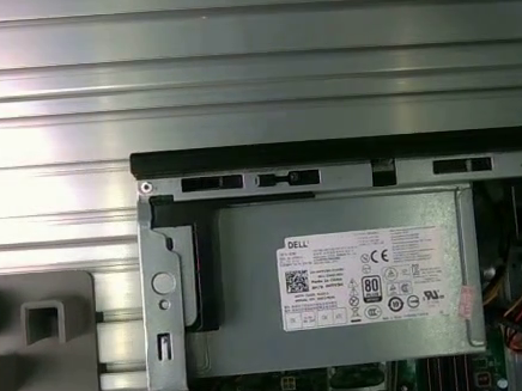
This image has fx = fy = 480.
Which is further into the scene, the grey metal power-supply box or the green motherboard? the green motherboard
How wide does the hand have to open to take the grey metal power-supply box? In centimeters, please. 7.7 cm
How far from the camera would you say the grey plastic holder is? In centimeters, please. 36.2 cm
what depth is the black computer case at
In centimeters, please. 20.9 cm
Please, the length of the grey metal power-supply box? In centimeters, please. 11.9 cm
